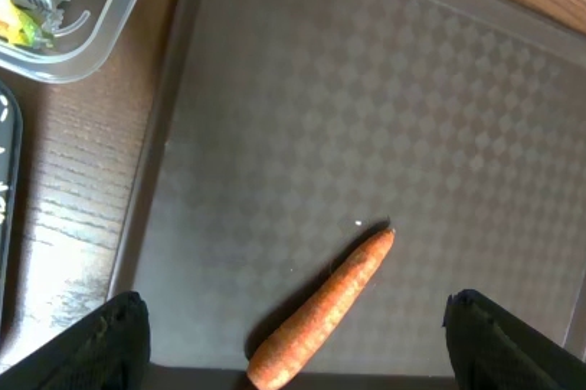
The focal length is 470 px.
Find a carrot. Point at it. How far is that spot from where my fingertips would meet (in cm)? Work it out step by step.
Where the fingertips would meet: at (289, 316), depth ~ 9.5 cm
Carrot: at (288, 348), depth ~ 28.7 cm
Forward = object depth - fingertip depth = 28.7 - 9.5 = 19.2 cm
Right of the fingertips ~ -0.3 cm
Down from the fingertips ~ 8.8 cm
Distance = sqrt(forward**2 + right**2 + down**2) = sqrt(19.2**2 + (-0.3)**2 + 8.8**2) = 21.1 cm
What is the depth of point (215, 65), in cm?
27.3
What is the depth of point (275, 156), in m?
0.29
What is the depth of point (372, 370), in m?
0.34
